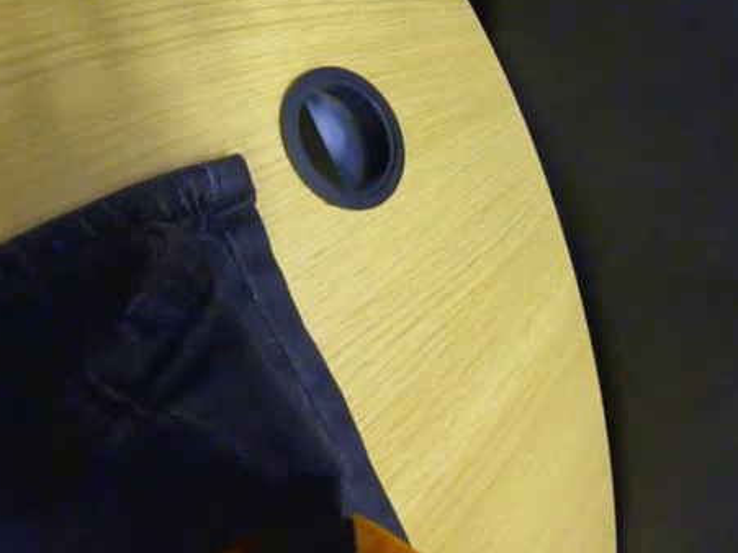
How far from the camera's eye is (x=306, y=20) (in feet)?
0.67

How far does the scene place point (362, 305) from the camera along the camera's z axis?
0.21 meters

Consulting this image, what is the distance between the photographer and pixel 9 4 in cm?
11.5

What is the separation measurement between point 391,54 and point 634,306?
236 millimetres

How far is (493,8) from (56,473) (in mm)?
332

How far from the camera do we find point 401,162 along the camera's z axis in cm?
22.7

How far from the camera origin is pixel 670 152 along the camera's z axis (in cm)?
24.7

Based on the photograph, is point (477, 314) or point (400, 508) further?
point (477, 314)

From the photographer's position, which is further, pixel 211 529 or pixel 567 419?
pixel 567 419

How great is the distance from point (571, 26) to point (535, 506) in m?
0.34

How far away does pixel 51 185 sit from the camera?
125mm

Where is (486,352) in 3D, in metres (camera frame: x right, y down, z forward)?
(0.062, 0.045, 0.268)

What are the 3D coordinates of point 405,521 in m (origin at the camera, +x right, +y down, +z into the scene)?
(0.018, 0.125, 0.212)

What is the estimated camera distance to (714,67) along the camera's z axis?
20.0 cm

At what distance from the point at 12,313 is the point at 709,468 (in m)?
0.46

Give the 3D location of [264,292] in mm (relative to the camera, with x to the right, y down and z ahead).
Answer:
(-33, 5, 165)

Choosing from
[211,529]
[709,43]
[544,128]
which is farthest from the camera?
[544,128]

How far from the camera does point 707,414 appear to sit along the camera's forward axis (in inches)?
12.41

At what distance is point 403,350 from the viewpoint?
222 mm

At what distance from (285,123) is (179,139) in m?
0.04

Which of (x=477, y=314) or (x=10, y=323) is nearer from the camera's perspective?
(x=10, y=323)

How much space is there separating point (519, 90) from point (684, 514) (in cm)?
42.8

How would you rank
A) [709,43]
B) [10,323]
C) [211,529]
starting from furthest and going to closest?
[709,43] > [211,529] > [10,323]
